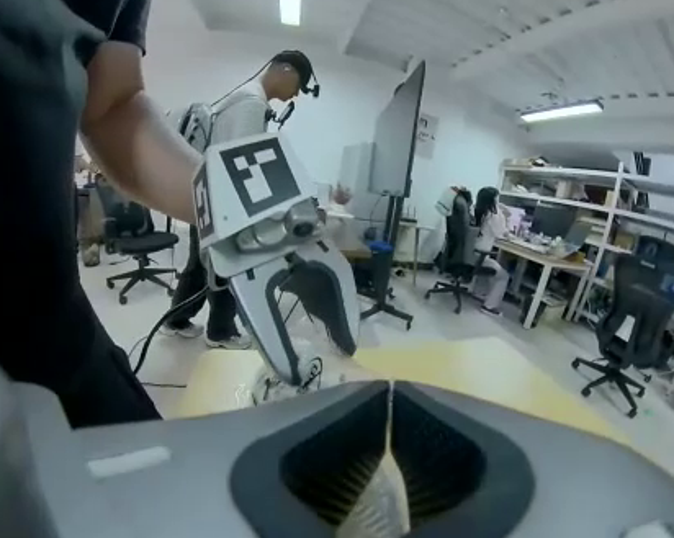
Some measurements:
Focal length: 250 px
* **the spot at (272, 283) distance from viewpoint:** 203mm
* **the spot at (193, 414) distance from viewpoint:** 270mm
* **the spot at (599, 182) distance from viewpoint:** 1871mm
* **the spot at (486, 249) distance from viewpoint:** 2057mm
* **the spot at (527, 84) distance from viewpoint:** 2075mm
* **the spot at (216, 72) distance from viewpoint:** 2325mm
